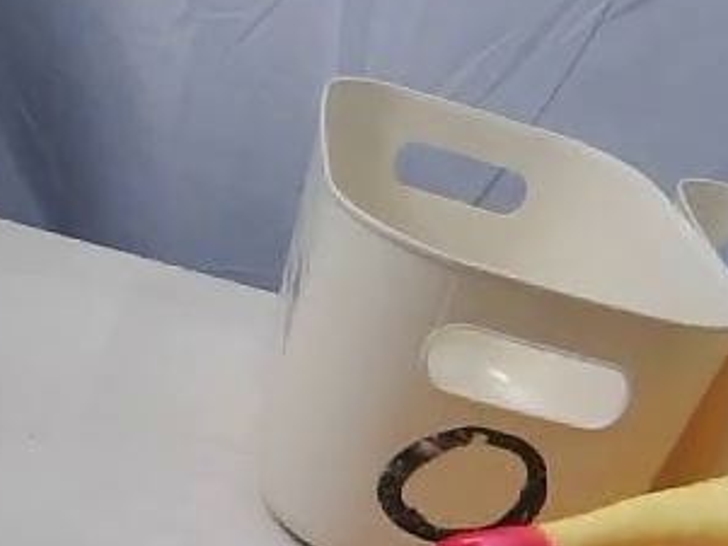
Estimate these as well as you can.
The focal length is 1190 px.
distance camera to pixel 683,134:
80 centimeters.
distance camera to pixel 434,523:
46 centimeters.
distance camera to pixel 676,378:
44 centimeters.
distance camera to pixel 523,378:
67 centimeters.
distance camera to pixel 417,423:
44 centimeters.
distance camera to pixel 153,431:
53 centimeters.
